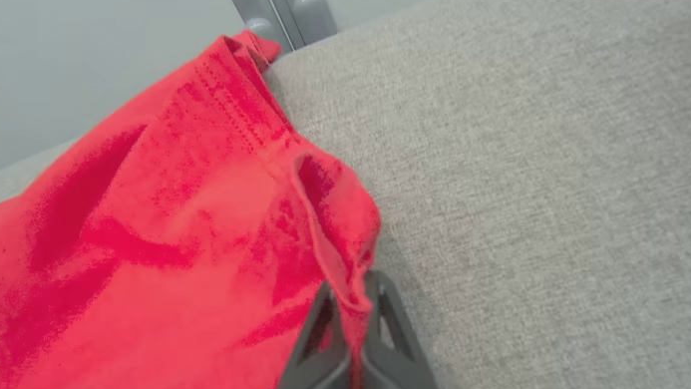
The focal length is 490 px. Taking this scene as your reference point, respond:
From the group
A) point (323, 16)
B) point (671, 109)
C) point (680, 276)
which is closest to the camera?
point (680, 276)

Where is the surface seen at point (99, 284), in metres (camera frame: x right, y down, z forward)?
(-0.093, 0.034, 0.178)

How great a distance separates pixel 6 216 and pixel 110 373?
7.7 cm

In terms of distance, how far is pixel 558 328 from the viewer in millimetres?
128

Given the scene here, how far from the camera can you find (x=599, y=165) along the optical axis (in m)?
0.159

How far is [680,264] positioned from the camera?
130mm

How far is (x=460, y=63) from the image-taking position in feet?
0.708

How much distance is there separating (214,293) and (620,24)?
0.187 metres

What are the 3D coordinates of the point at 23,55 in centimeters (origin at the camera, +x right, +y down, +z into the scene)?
(-34.3, -14.8, 52.3)

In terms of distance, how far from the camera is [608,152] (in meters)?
0.161

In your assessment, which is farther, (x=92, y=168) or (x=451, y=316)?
(x=92, y=168)

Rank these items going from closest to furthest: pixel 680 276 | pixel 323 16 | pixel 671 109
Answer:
1. pixel 680 276
2. pixel 671 109
3. pixel 323 16

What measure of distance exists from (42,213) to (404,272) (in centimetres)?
13.6

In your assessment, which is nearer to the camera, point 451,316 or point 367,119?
point 451,316

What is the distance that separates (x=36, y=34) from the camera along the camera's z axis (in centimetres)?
51.1

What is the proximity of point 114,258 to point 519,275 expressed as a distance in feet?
0.474

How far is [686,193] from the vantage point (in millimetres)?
144

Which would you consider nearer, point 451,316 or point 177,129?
point 451,316

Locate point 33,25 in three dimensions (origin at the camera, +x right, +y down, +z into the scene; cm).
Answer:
(-31.9, -17.2, 50.5)

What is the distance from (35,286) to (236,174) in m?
0.084

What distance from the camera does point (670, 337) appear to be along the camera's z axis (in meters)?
0.120

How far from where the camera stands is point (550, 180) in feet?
0.524

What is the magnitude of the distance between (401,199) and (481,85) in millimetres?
64
